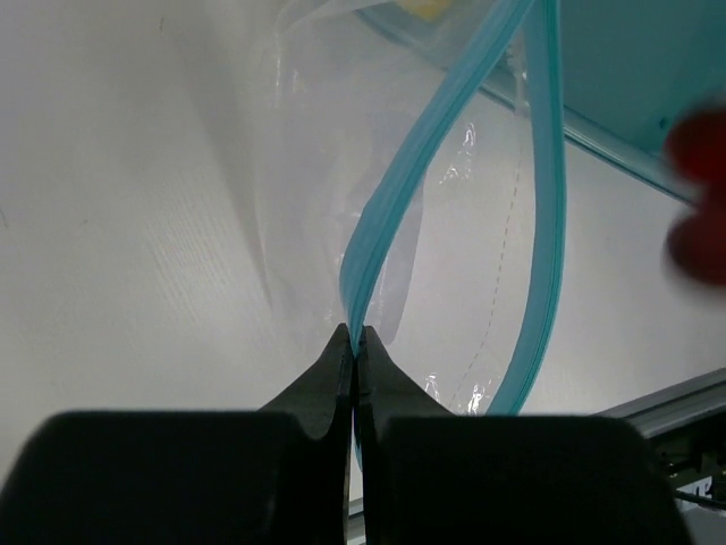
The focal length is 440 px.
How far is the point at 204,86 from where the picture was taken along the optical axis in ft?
0.89

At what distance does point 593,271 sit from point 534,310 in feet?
0.20

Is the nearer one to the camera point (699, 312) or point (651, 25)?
point (651, 25)

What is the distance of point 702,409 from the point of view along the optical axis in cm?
43.6

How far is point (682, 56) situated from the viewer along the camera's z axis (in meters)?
0.32

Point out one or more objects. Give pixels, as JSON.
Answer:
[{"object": "clear zip-top bag", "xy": [454, 227]}]

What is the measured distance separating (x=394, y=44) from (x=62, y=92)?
0.20m

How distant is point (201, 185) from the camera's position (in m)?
0.29

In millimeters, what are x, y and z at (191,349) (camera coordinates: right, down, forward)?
(-128, 53, 324)

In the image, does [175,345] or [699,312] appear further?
[699,312]

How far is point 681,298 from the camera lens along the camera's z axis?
15.34 inches

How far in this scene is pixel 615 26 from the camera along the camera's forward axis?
0.30 meters

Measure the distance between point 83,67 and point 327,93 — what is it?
5.67 inches

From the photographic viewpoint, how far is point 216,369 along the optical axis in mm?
333

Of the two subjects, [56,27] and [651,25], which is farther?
[651,25]

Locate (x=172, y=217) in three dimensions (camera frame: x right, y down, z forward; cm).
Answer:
(-12.7, -3.9, 29.2)

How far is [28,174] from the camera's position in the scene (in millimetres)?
269

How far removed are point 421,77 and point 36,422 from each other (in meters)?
0.37
